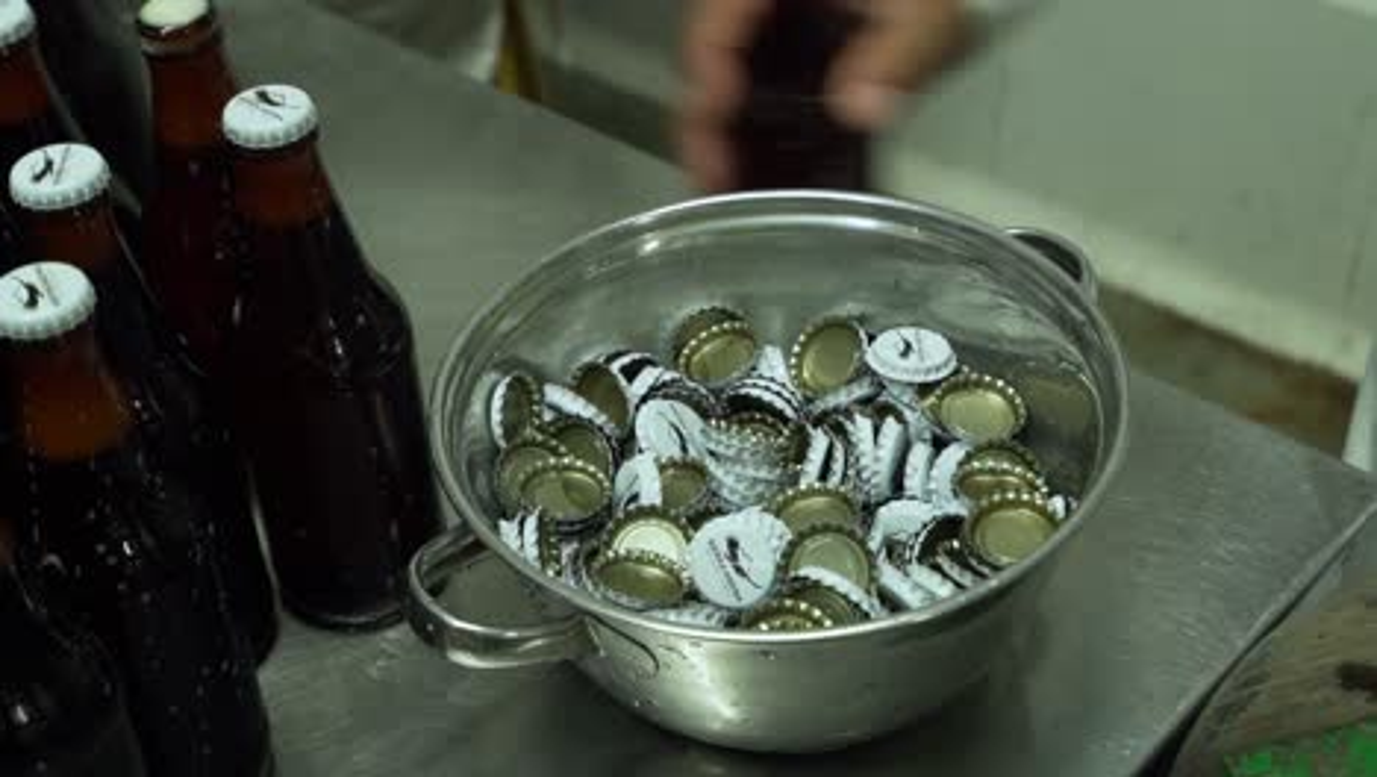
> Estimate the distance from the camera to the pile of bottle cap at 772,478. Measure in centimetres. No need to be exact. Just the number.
88
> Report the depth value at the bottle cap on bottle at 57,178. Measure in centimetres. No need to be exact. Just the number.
76
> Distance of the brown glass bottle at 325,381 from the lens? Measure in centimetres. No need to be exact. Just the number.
82
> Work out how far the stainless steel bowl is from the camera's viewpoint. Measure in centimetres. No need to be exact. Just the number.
94
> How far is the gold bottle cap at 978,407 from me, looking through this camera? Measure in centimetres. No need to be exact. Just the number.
91
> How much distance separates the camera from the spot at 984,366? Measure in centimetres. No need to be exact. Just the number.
92
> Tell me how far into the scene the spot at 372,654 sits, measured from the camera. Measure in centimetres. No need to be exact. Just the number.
88
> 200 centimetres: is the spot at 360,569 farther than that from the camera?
no
